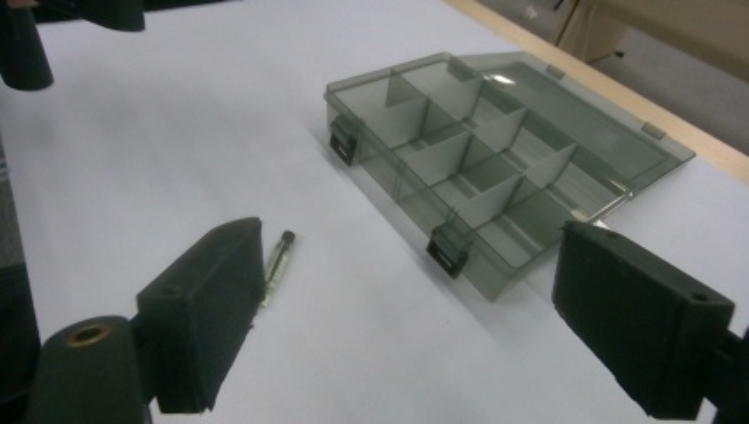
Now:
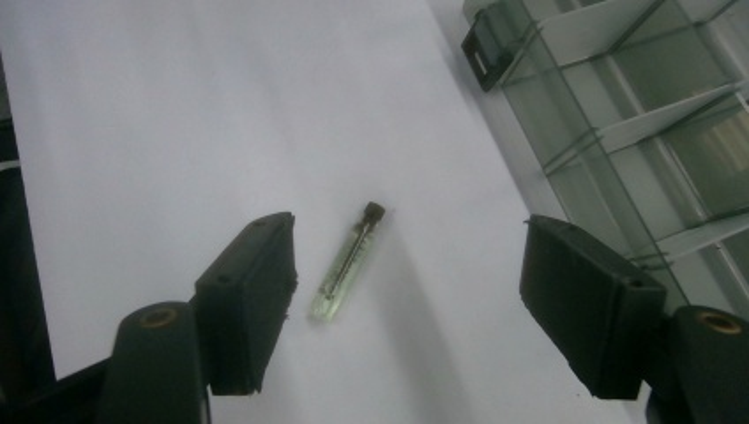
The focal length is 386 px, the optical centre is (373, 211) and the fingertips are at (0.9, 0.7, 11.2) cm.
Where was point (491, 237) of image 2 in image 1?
[370, 243]
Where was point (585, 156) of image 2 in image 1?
[416, 189]
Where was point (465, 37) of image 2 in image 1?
[330, 139]
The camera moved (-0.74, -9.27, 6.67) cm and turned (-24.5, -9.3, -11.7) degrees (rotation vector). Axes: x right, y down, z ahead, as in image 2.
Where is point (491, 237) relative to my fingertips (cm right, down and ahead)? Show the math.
Match in image 1: (370, 243)
Lens distortion: small
Corrected for the turn = (370, 243) rotated by (24.5, 9.3, 11.7) degrees = (446, 78)
Parallax in y = 78 − 237 = -159 px
Pixels from centre = 78 − 211 = -133 px
Depth = (focal length × move down − pixels from centre × move ahead) ÷ parallax = (386 × (-9.27) − (-133) × 6.67) ÷ (-159) = (-3578.22 − (-887.11)) ÷ (-159) = -2691.11 ÷ (-159) = 16.9 cm
Right of the camera = (x − centre x) × depth ÷ focal length = (491 − 373) × 16.9 ÷ 386 = 5.2 cm
Down from the camera = (y − centre y) × depth ÷ focal length = (237 − 211) × 16.9 ÷ 386 = 1.1 cm
From the fingertips = (right, down, depth) − fingertips = (5.2, 1.1, 16.9) − (0.9, 0.7, 11.2) = (4.3, 0.4, 5.7) cm
Would the fingertips close on that exact spot? no
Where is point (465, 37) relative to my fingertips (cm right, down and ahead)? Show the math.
Match in image 1: (330, 139)
Lens distortion: small
Corrected for the turn = (330, 139) rotated by (24.5, 9.3, 11.7) degrees = (429, -61)
Parallax in y = -61 − 37 = -98 px
Pixels from centre = -61 − 211 = -272 px
Depth = (focal length × move down − pixels from centre × move ahead) ÷ parallax = (386 × (-9.27) − (-272) × 6.67) ÷ (-98) = (-3578.22 − (-1814.24)) ÷ (-98) = -1763.98 ÷ (-98) = 18.0 cm
Right of the camera = (x − centre x) × depth ÷ focal length = (465 − 373) × 18.0 ÷ 386 = 4.3 cm
Down from the camera = (y − centre y) × depth ÷ focal length = (37 − 211) × 18.0 ÷ 386 = -8.1 cm
From the fingertips = (right, down, depth) − fingertips = (4.3, -8.1, 18.0) − (0.9, 0.7, 11.2) = (3.4, -8.8, 6.8) cm
Would the fingertips close on that exact spot? no
